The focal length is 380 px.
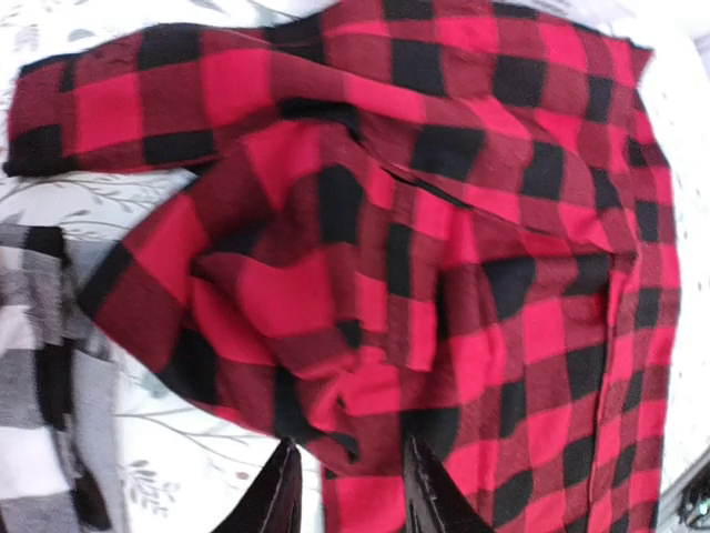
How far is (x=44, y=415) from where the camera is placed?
0.117 metres

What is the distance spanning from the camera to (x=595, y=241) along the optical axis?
0.233m

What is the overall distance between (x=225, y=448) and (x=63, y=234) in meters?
0.134

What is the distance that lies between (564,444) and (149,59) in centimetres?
37.5

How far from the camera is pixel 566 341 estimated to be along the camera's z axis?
9.56 inches

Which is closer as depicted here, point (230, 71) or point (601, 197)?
point (230, 71)

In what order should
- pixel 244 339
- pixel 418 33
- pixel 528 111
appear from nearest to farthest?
pixel 244 339 < pixel 418 33 < pixel 528 111

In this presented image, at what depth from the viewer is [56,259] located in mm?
128

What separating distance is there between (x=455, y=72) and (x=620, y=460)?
354mm

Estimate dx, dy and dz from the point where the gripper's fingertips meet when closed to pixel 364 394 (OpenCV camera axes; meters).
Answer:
(0.007, 0.021, 0.106)

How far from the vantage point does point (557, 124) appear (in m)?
0.238

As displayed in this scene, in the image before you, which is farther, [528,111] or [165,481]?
[528,111]

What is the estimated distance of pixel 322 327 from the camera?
0.149 metres

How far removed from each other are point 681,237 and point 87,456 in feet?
1.815

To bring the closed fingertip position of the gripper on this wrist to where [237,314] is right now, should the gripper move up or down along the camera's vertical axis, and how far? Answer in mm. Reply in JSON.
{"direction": "up", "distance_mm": 29}

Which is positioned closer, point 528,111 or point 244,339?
point 244,339

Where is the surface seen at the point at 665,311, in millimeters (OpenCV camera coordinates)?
(285, 45, 260)

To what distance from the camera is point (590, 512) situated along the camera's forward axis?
0.237 metres

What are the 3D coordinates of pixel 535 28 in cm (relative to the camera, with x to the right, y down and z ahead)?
(12.4, -15.7, 20.1)

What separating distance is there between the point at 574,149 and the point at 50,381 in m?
0.350

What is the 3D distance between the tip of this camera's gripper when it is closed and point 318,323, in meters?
0.063

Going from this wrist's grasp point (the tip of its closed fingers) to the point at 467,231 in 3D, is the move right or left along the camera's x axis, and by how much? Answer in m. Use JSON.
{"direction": "right", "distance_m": 0.068}

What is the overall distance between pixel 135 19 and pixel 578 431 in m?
0.433

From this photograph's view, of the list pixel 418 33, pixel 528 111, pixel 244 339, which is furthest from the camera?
pixel 528 111

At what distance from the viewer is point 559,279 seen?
0.230 metres

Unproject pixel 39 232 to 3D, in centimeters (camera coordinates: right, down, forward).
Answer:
(-13.5, -1.3, 12.4)

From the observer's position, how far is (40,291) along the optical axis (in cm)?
12.3
